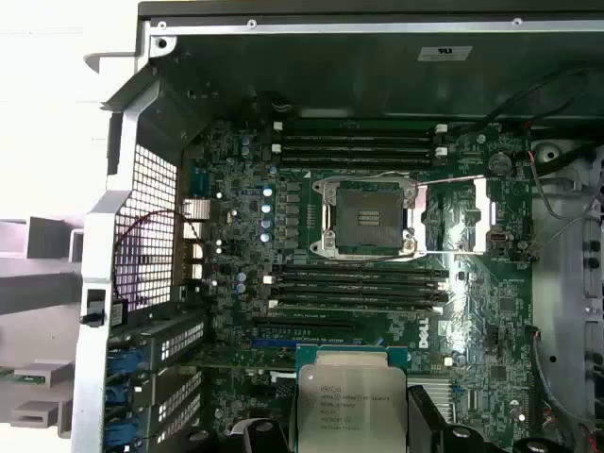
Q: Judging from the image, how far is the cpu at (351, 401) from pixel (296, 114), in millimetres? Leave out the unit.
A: 261
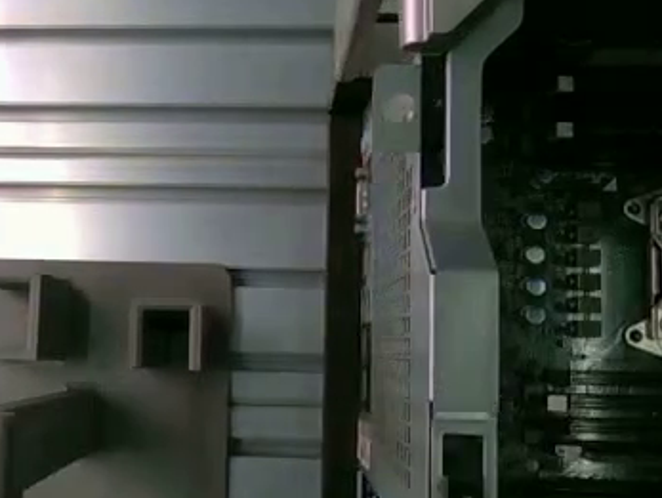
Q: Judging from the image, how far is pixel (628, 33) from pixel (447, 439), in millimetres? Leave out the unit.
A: 213
